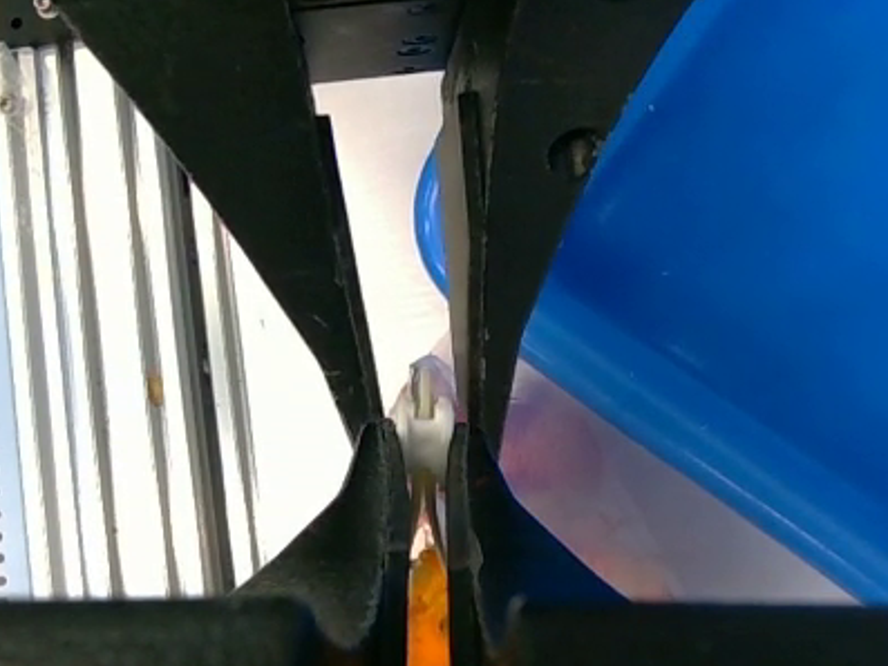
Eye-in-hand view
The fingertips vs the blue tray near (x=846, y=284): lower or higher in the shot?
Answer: Lower
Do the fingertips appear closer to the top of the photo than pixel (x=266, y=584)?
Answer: Yes
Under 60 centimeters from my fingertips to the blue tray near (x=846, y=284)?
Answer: Yes
